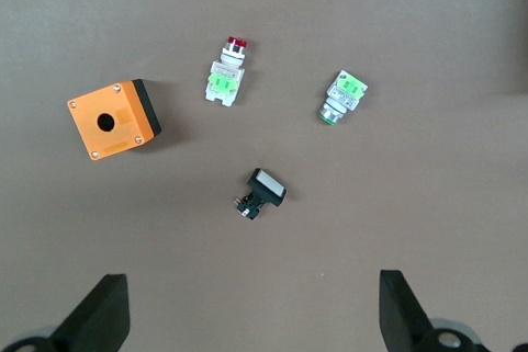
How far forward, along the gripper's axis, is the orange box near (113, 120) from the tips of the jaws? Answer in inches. approximately 13.6 inches
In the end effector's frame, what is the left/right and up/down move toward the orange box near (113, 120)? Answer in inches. 7.6 inches left, then 1.3 inches up
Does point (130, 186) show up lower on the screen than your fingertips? no
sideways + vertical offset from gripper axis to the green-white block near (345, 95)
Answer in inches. 3.3 inches right, then 2.4 inches up
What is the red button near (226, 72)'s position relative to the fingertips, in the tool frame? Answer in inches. 2.3 inches left, then 3.5 inches up, then 14.3 inches forward
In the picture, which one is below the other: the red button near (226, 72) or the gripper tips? the gripper tips
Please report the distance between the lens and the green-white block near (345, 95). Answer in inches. approximately 20.2 inches
